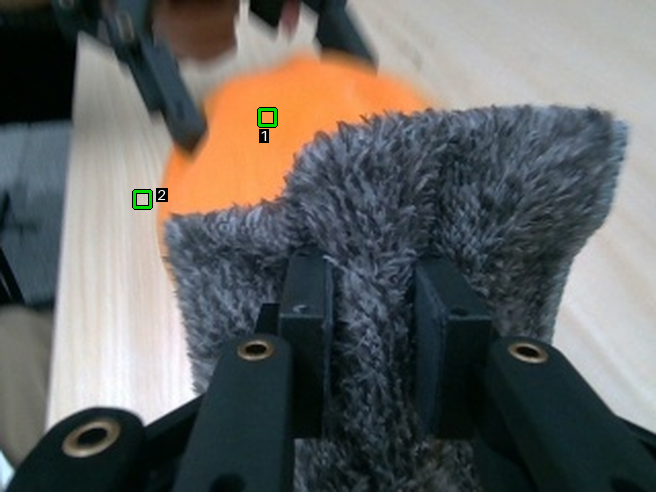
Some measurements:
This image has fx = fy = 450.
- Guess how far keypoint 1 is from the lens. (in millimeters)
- The depth is 130 millimetres.
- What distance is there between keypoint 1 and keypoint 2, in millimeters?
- It comes to 163 millimetres.
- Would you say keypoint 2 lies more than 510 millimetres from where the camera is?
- no
